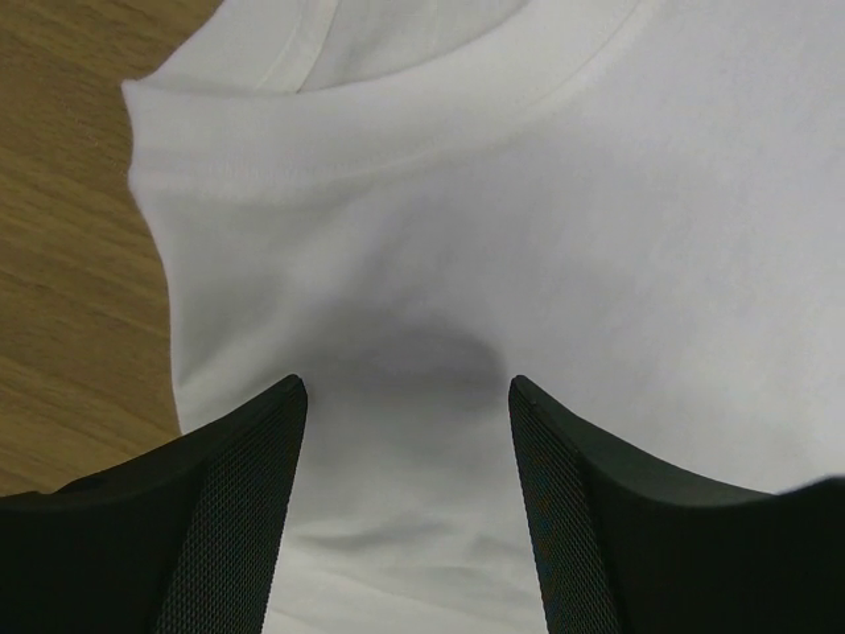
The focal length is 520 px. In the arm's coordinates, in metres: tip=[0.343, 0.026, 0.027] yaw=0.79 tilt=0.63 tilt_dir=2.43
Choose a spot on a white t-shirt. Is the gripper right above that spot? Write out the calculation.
White t-shirt: pixel (585, 198)
Spot straight below the gripper: (407, 375)
Error right in the picture ≈ 0.049 m
Error up in the picture ≈ 0.053 m
Picture right, in the arm's axes = (cos(yaw), sin(yaw)) = (cos(0.79), sin(0.79)) = (0.704, 0.710)
Picture up, in the arm's axes = (-sin(yaw), cos(yaw)) = (-0.710, 0.704)
Move = error right * picture right + error up * picture up = 0.049 * (0.704, 0.710) + 0.053 * (-0.710, 0.704) = (-0.003, 0.072) m
New position = tip + move = (0.343, 0.026) + (-0.003, 0.072) = (0.340, 0.098) m
Length of the move = sqrt((-0.003)^2 + 0.072^2) = 0.072 m
Lined up (within 0.02 m)? 0.072 >= 0.02, so no
